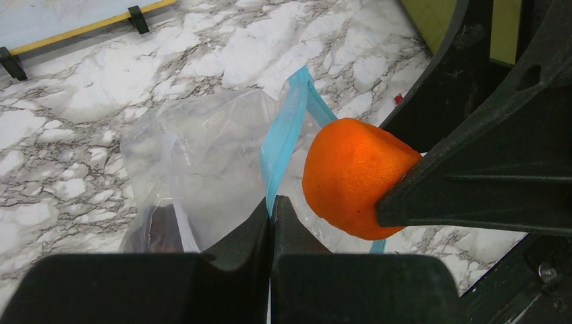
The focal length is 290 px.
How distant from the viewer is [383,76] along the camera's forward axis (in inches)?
17.70

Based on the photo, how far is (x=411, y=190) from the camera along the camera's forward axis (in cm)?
12.6

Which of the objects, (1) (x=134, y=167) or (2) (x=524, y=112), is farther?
(1) (x=134, y=167)

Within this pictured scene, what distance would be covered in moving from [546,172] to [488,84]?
8.4 cm

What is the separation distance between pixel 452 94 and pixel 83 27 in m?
0.401

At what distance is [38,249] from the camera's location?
0.979 ft

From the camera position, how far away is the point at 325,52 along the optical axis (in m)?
0.440

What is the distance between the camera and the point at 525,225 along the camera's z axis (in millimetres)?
116

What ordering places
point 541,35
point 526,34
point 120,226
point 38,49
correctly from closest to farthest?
1. point 541,35
2. point 526,34
3. point 120,226
4. point 38,49

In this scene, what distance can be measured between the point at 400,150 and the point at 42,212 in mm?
363

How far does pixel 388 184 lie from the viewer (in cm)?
13.5

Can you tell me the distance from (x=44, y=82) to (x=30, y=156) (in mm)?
94

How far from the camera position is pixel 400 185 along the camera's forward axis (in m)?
0.130

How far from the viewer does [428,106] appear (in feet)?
0.596

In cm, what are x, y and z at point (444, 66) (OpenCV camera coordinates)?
(9.1, -5.8, 17.0)

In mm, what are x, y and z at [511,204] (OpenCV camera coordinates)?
(94, 16, 121)

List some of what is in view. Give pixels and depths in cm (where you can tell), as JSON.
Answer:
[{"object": "blue zipper", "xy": [287, 128]}, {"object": "bag", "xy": [195, 135], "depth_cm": 36.0}]

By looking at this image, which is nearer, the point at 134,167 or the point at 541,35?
the point at 541,35
